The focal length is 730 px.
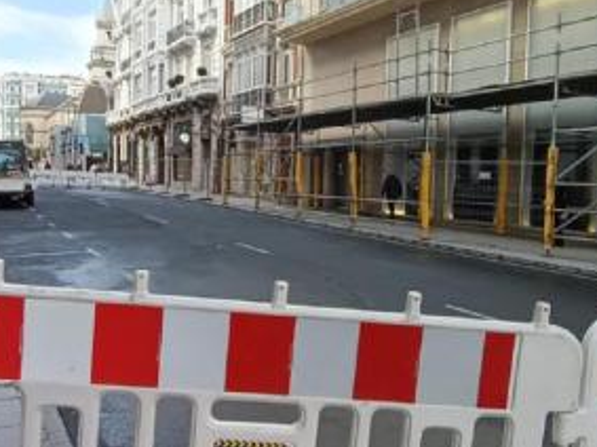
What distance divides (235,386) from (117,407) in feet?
8.92

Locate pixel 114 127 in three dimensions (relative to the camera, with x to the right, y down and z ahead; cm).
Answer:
(-1747, -909, 6959)

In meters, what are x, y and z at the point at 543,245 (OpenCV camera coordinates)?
(5.43, 0.50, 16.35)

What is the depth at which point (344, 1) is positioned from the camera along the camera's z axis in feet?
79.4

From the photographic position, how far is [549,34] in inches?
687

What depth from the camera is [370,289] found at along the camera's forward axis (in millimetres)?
10014

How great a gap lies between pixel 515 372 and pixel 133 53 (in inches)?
2443

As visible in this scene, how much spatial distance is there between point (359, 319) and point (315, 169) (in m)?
26.3

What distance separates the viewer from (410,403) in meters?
2.59

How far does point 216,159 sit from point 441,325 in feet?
129

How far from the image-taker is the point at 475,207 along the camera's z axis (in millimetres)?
20139

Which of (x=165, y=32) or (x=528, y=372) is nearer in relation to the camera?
(x=528, y=372)

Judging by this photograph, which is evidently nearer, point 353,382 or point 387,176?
point 353,382

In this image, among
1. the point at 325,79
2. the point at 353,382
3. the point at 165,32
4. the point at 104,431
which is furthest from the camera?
the point at 165,32

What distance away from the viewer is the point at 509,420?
8.66ft

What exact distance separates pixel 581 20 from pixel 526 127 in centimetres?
327

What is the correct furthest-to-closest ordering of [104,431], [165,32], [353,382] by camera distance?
[165,32], [104,431], [353,382]

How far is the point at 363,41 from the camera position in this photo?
24.4 metres

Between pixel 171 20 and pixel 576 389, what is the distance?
51.4 meters

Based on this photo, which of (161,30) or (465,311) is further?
(161,30)

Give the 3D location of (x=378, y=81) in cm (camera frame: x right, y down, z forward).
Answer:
(254, -453, 2346)

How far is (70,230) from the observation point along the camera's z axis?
17926mm

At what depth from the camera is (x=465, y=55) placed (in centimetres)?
2017
